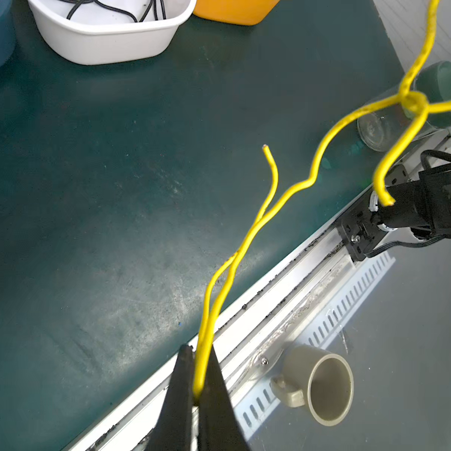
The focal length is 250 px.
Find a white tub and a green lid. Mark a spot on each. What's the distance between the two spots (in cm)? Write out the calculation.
White tub: pixel (100, 38), depth ~ 22.6 cm
Green lid: pixel (441, 80), depth ~ 32.6 cm
Gap across the image ~ 40.6 cm
Depth gap = 32.6 - 22.6 = 10.0 cm
Straight-line distance = sqrt(gap across the image**2 + depth gap**2) = sqrt(40.6**2 + 10.0**2) = 41.8 cm
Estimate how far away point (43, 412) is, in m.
0.223
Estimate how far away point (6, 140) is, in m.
0.236
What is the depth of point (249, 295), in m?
0.314
